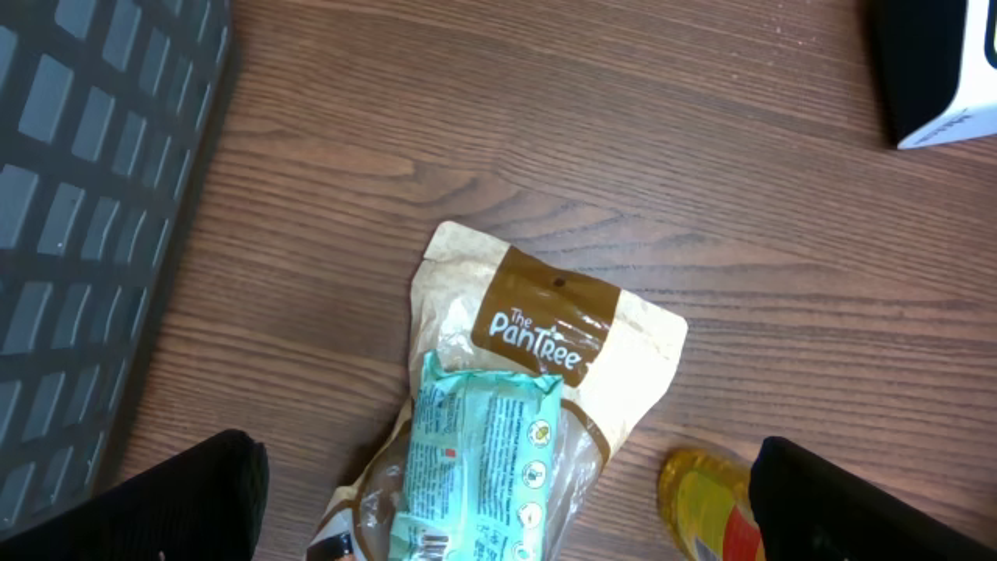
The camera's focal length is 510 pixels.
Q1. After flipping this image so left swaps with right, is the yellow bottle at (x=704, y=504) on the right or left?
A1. left

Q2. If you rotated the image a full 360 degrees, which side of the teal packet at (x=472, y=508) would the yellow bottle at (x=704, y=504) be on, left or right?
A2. right

